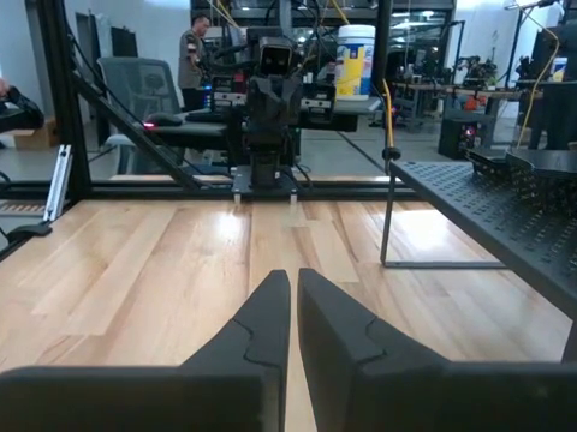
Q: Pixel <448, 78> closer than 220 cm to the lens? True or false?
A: false
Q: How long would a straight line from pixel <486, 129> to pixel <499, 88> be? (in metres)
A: 0.553
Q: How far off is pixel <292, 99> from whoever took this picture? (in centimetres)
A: 55.9
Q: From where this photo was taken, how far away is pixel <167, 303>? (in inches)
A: 16.5
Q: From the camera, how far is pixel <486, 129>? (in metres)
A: 5.124
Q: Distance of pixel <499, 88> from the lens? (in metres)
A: 5.155
